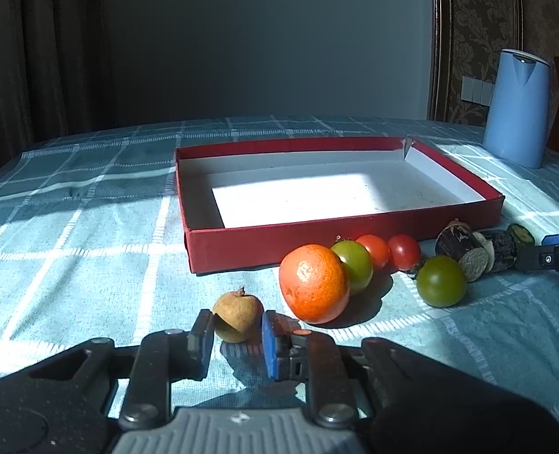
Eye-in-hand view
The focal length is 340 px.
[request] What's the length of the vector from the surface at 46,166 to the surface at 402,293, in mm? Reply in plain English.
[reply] The distance separating the surface at 46,166 and the surface at 402,293 is roughly 502mm.
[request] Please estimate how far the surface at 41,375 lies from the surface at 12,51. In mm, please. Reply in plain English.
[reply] A straight line from the surface at 41,375 to the surface at 12,51 would be 922mm long.
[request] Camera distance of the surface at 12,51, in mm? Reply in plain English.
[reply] The camera sees the surface at 12,51 at a depth of 554mm.
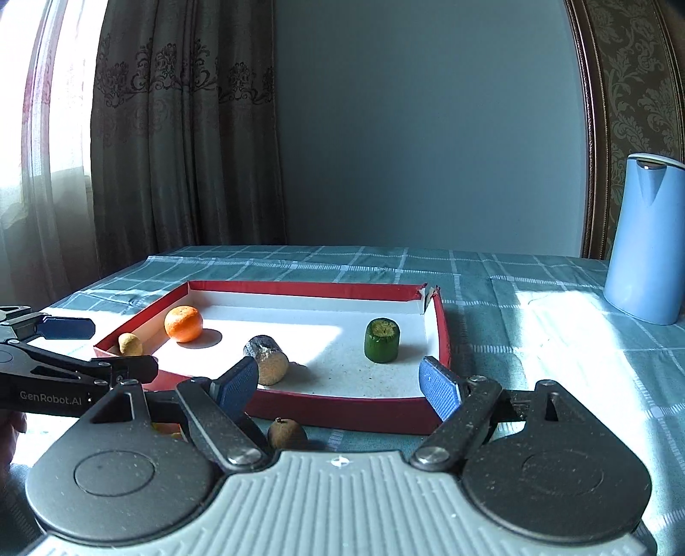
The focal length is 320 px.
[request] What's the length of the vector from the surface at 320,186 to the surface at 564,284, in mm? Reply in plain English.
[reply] The distance separating the surface at 320,186 and the surface at 564,284 is roughly 1068mm.
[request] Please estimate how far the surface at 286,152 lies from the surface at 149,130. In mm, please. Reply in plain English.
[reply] A straight line from the surface at 286,152 to the surface at 149,130 would be 648mm long.
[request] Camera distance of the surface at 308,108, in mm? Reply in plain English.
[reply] The camera sees the surface at 308,108 at a depth of 1211mm.
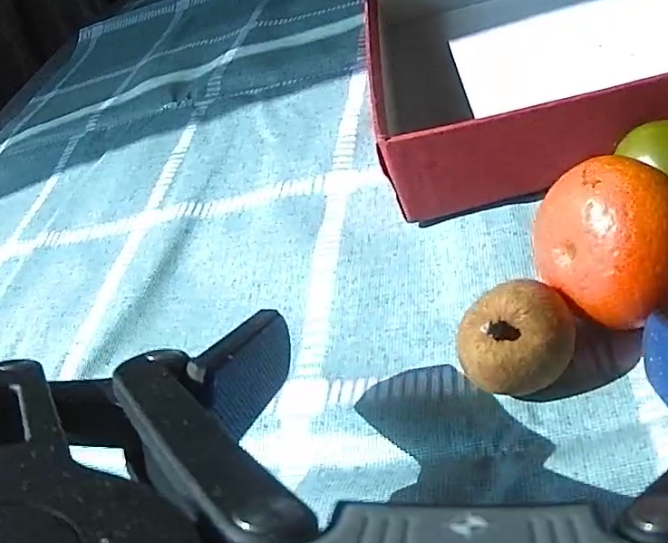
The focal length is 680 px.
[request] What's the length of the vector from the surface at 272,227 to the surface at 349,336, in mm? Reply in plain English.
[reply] The distance separating the surface at 272,227 and the surface at 349,336 is roughly 70mm.
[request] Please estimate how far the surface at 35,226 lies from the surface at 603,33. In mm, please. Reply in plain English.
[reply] A straight line from the surface at 35,226 to the surface at 603,33 would be 295mm long.
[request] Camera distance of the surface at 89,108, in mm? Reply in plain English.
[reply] The camera sees the surface at 89,108 at a depth of 426mm.
